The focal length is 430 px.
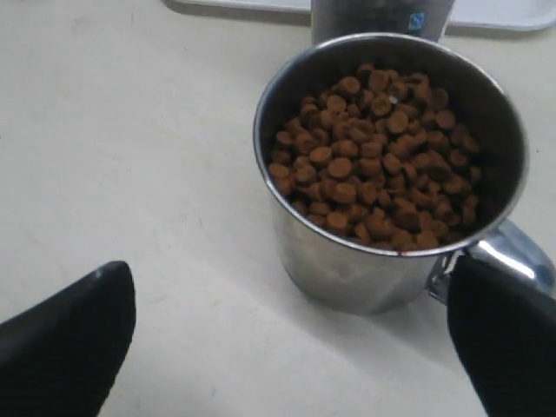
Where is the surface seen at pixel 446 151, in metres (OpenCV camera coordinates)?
(0.061, -0.014, 0.155)

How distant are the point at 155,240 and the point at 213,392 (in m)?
0.07

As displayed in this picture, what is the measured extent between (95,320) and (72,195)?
14.4 cm

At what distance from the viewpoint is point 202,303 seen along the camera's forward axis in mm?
191

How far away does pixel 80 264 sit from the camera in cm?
20.3

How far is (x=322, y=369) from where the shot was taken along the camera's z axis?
175 millimetres

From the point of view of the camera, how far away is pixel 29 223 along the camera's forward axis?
215mm

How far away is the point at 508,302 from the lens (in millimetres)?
92

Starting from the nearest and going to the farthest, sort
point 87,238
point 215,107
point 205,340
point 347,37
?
point 347,37
point 205,340
point 87,238
point 215,107

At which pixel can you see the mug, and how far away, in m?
(347, 270), 0.140 m

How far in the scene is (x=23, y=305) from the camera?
194 mm

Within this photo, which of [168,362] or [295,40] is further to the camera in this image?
[295,40]

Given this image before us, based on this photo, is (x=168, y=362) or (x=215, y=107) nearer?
(x=168, y=362)

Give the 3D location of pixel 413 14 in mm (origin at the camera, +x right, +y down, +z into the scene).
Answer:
(59, -76, 185)

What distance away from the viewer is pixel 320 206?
14.3cm

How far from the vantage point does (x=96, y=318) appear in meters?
0.10

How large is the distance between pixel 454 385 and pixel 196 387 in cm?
10.2

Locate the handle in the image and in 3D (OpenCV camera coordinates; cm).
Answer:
(512, 253), at (6.9, 1.8, 12.6)

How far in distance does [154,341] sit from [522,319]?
0.14 metres
